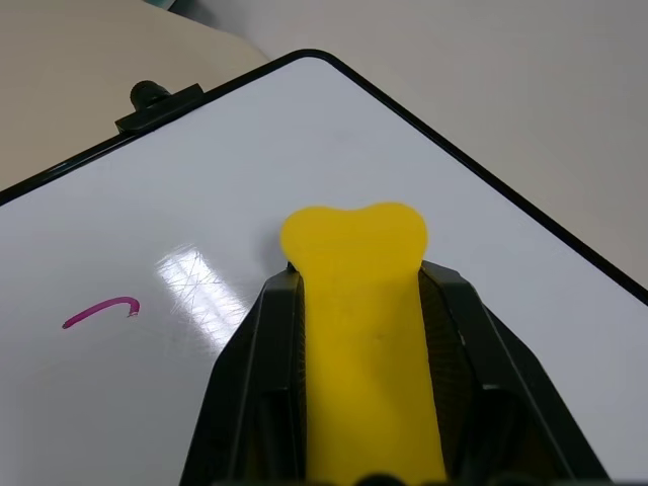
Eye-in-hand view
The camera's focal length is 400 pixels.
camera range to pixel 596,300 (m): 0.130
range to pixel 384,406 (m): 0.083
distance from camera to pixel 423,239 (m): 0.101
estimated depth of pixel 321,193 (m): 0.151
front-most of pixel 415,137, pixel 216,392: pixel 216,392
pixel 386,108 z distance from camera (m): 0.165
